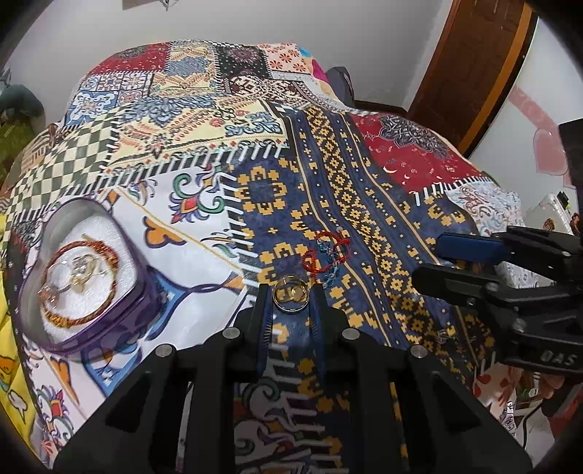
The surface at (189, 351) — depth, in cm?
Close to 6.7 cm.
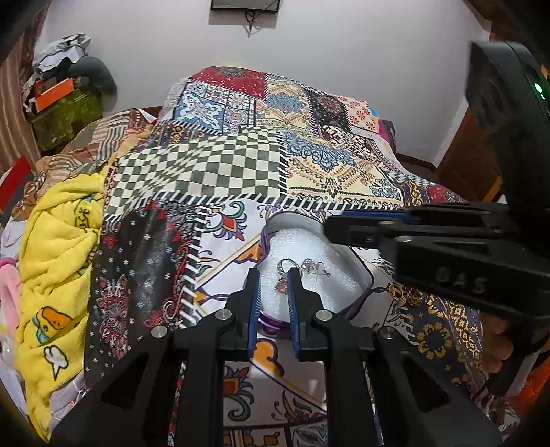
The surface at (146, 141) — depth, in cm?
Close to 36.3 cm.
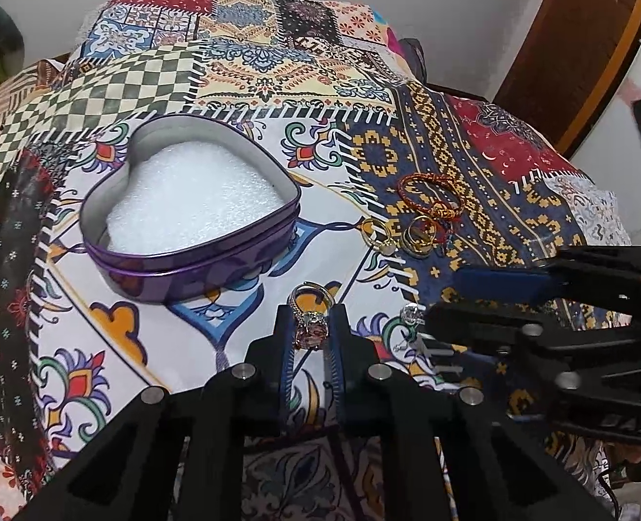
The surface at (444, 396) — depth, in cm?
Close to 7.1 cm.
